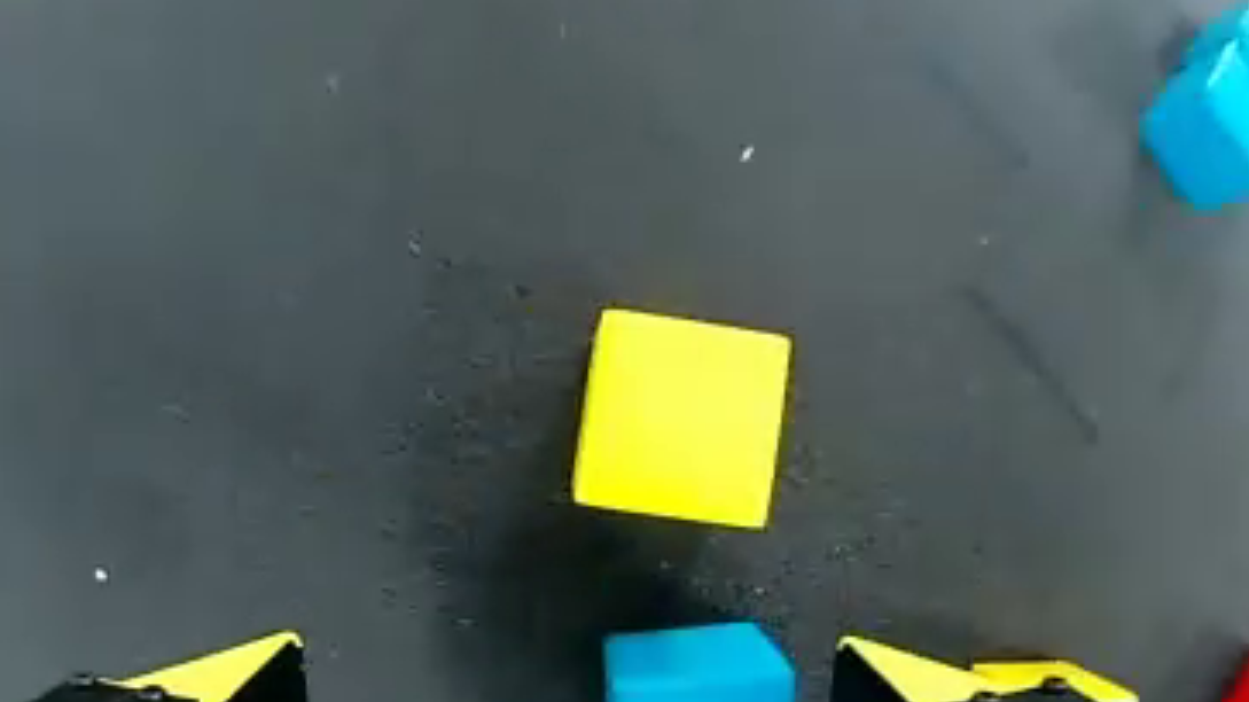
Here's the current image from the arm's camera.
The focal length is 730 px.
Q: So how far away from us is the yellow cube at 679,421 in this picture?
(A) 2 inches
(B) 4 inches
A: B
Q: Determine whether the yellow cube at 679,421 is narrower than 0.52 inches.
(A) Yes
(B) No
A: B
